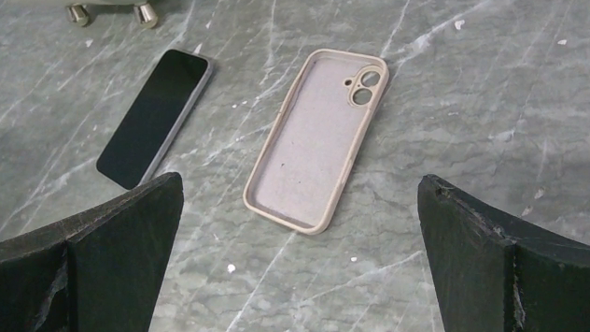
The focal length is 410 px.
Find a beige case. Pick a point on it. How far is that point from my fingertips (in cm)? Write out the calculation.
Where the fingertips would meet: pixel (299, 183), depth ≈ 14.9 cm
Beige case: pixel (306, 157), depth ≈ 32.6 cm
Forward = object depth - fingertip depth = 32.6 - 14.9 = 17.7 cm
Right of the fingertips ≈ -0.1 cm
Down from the fingertips ≈ 0.2 cm
Total distance = sqrt(forward^2 + right^2 + down^2) = sqrt(17.7^2 + (-0.1)^2 + 0.2^2) = 17.7 cm
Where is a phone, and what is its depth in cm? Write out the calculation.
Pixel: (131, 157)
Edge pixels: (116, 181), (194, 54)
Size in the image = sqrt((194 - 116)^2 + (181 - 54)^2) = 149 px
Physical size ≈ 14.5 cm
Depth = focal length * physical size / size in the image = 410 * 14.5 / 149 = 39.9 cm
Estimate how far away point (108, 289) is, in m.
0.096
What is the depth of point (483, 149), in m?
0.284
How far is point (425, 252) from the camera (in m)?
0.269
